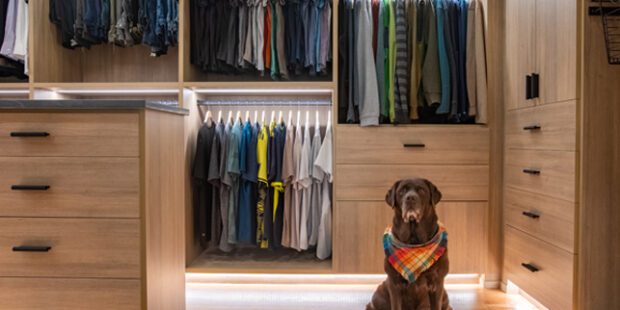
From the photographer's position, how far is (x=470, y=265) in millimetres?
3084

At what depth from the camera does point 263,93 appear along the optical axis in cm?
348

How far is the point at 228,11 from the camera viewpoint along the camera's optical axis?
336 cm

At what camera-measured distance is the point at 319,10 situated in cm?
323

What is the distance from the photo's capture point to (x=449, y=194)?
121 inches

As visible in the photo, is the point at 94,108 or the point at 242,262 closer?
the point at 94,108

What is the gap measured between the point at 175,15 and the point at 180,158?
1.50m

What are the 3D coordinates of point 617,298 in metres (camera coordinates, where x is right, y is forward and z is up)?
(1.40, 2.14, -0.65)

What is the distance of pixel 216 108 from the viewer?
3656mm

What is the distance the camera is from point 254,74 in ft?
11.8

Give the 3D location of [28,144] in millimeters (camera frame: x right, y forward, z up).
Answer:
(-1033, 1729, 39)

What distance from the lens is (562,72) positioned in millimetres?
2279

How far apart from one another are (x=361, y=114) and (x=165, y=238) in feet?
5.26

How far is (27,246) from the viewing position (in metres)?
1.72

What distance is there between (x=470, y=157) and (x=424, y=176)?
322 mm

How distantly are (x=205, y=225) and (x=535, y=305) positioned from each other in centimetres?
216

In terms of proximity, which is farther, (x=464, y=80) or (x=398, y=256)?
(x=464, y=80)

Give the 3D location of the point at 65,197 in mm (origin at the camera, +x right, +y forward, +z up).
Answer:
(-898, 1729, -156)

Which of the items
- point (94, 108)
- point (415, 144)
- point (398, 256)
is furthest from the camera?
point (415, 144)

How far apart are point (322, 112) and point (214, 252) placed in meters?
1.34

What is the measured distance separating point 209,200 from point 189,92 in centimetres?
78

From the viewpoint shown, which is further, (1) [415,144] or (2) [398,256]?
(1) [415,144]

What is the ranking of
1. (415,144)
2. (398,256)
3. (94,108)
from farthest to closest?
(415,144) → (398,256) → (94,108)
